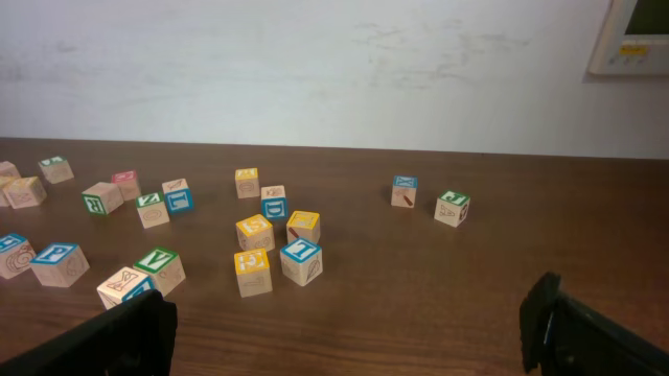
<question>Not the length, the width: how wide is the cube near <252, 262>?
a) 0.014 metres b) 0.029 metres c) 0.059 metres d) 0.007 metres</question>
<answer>b) 0.029 metres</answer>
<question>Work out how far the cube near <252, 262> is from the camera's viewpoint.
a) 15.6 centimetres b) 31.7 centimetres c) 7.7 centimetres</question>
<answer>b) 31.7 centimetres</answer>
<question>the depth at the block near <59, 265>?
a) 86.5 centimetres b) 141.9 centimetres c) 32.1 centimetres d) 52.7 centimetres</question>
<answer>c) 32.1 centimetres</answer>
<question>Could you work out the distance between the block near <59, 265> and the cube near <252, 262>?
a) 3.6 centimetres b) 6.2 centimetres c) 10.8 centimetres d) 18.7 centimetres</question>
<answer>d) 18.7 centimetres</answer>
